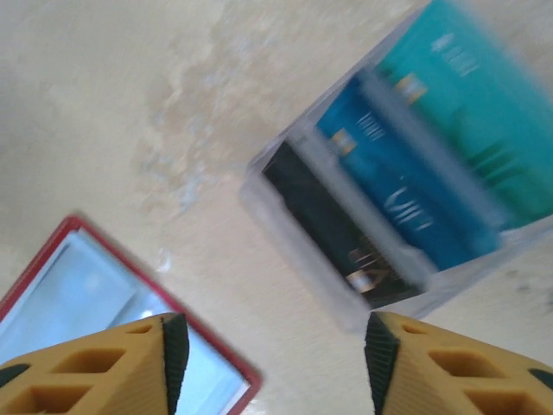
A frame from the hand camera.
Looking at this photo, is pixel (143, 167) or pixel (471, 130) farther from where the picture was taken?
pixel (143, 167)
camera-to-pixel (66, 166) minus camera-to-pixel (430, 195)? Give it in cm. No need to be exact.
8 centimeters
Depth estimate for pixel (209, 221), please. Give it in cm. No need to be exact.
21 centimeters
From the camera's point of view, is pixel (262, 99) more than 50 centimeters away?
no
